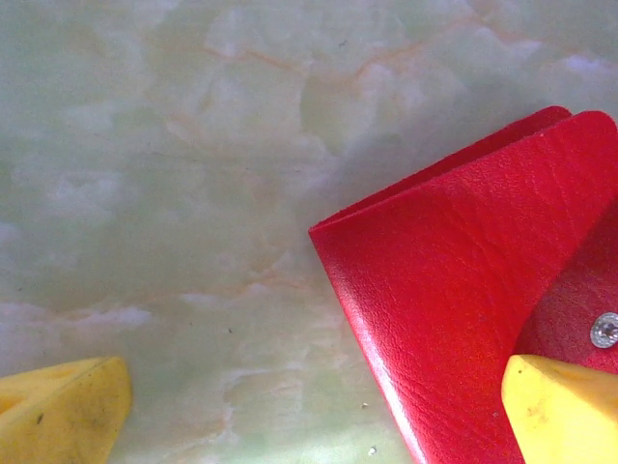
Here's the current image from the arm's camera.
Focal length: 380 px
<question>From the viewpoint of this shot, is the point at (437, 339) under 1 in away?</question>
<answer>Nope.</answer>
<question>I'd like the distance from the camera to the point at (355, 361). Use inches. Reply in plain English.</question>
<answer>The point at (355, 361) is at a depth of 4.2 in.</answer>
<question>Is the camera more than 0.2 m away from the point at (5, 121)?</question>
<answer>Nope.</answer>
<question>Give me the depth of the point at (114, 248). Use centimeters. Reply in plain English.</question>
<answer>In camera coordinates, the point at (114, 248) has a depth of 9.1 cm.</answer>
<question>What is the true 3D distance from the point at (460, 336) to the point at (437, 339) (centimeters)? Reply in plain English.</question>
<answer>The Euclidean distance from the point at (460, 336) to the point at (437, 339) measures 0.5 cm.</answer>
